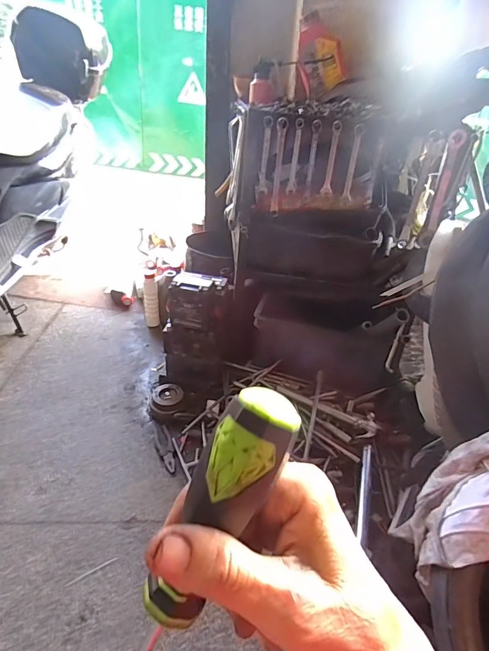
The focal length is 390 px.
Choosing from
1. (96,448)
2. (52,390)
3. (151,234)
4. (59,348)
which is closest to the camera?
(96,448)

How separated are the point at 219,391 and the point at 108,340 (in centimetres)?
49.5

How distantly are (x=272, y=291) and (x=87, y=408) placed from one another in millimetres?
639

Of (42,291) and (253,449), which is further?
(42,291)

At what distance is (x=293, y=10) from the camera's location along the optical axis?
1223 millimetres

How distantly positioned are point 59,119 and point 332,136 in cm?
131.2

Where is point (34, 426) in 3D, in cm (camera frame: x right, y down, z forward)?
(-57.7, 27.7, 107.2)

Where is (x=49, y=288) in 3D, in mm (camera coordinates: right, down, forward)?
(-865, -165, 1733)

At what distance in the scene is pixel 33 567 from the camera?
772 mm

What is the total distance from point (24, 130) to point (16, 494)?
138.1cm

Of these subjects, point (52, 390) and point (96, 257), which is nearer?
point (52, 390)

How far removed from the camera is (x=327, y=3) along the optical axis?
1.112 metres

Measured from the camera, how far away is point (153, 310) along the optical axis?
1520mm

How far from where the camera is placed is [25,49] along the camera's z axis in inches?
72.88

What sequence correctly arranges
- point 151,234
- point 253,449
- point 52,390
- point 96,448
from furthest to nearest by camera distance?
point 151,234
point 52,390
point 96,448
point 253,449

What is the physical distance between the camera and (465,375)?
0.730 metres

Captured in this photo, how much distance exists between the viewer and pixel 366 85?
43.63 inches

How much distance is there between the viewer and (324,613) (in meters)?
0.152

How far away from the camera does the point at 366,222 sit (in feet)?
3.307

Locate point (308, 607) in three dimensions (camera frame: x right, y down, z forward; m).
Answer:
(0.024, 0.107, 0.149)

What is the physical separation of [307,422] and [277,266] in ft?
1.449

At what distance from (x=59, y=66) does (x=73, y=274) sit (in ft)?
3.274

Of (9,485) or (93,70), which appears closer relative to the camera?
(9,485)
